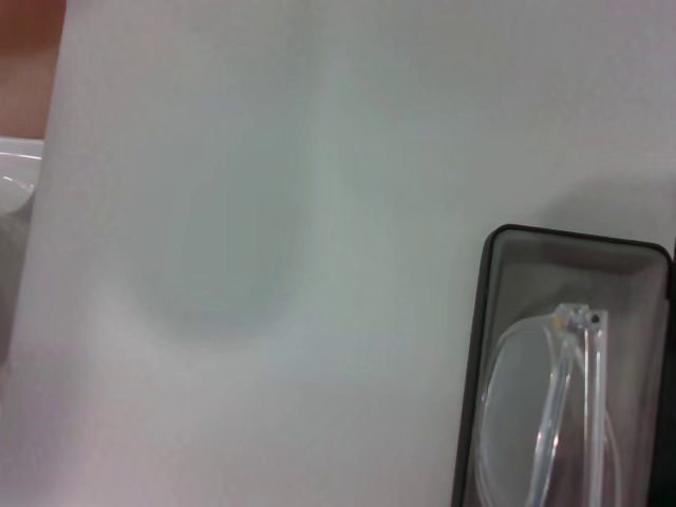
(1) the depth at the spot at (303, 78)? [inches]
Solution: Around 11.2 in.
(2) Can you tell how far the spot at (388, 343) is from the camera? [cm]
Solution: It's about 28.9 cm away.
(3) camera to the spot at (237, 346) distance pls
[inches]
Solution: I'd say 11.4 in.
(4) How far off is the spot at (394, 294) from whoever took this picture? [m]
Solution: It's about 0.289 m away.
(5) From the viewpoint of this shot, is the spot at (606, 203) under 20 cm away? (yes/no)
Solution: no
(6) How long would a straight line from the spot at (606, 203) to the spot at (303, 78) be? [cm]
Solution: I'd say 14.5 cm.
